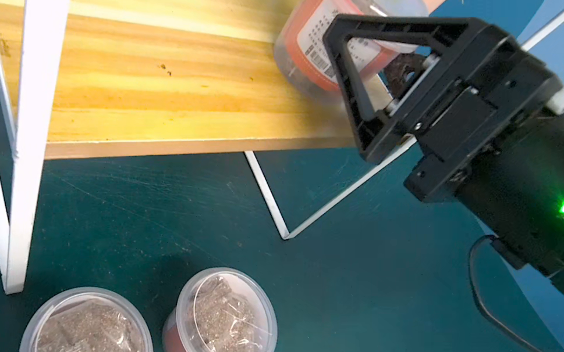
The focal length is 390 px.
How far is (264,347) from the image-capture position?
27.2cm

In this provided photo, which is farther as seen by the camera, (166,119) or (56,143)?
(166,119)

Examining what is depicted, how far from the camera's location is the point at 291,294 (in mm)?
390

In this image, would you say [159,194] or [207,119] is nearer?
[207,119]

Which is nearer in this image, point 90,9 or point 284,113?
point 90,9

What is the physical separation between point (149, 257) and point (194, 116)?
0.521 ft

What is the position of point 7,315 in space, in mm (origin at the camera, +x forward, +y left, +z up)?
(225, 187, -89)

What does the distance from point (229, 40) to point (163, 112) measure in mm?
89

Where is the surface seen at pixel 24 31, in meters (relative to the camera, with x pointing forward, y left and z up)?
(0.105, 0.075, 0.040)

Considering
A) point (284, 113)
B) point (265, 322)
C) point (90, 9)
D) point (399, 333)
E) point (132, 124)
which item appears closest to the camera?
point (132, 124)

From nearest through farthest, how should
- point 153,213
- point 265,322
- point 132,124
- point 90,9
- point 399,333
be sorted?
point 132,124 → point 90,9 → point 265,322 → point 153,213 → point 399,333

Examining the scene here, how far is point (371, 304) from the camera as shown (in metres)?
0.451

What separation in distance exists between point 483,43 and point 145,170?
0.273 meters

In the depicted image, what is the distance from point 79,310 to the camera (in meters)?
0.207

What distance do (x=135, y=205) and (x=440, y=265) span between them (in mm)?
413

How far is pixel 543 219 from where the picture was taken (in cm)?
19.7

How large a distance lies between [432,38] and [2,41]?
7.52 inches

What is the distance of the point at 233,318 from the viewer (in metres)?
0.270

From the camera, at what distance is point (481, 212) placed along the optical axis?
0.214m

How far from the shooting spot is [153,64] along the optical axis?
209mm

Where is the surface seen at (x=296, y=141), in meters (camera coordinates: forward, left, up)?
(0.254, -0.006, 0.018)

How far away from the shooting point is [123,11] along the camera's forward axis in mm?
218

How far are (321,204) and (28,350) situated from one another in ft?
1.180
